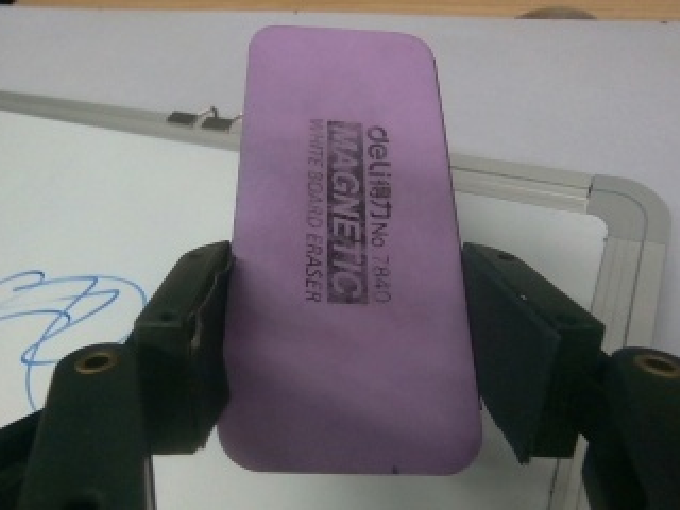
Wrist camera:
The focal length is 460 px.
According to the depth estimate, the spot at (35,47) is 369mm from the camera.
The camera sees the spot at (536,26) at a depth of 246mm.
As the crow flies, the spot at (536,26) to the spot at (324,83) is 187mm.
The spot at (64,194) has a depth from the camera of 248mm.
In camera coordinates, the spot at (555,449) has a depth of 76mm.
